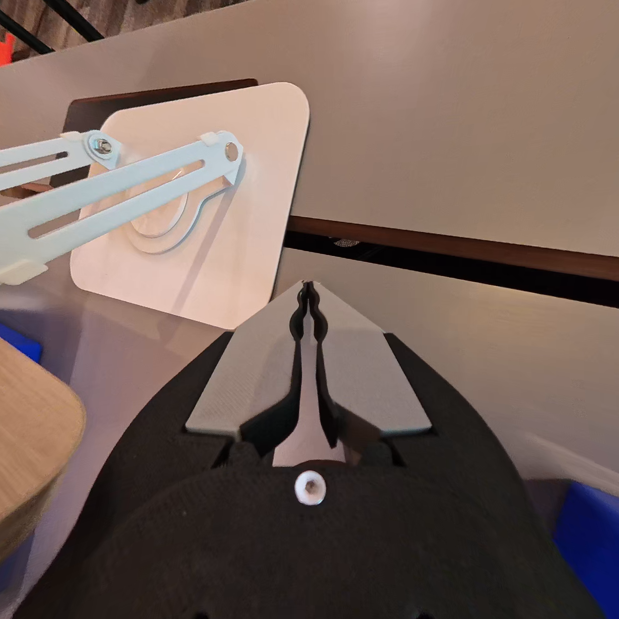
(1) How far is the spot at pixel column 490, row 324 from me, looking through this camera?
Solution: 12.0 cm.
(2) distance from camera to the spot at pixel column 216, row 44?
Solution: 20.5 cm.
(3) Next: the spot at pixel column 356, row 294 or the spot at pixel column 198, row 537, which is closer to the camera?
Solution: The spot at pixel column 198, row 537.
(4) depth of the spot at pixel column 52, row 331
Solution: 25.7 cm.
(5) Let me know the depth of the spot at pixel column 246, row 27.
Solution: 19.4 cm.
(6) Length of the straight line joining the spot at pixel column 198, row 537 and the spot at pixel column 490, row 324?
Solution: 13.2 cm.
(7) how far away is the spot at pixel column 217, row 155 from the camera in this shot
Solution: 15.2 cm.
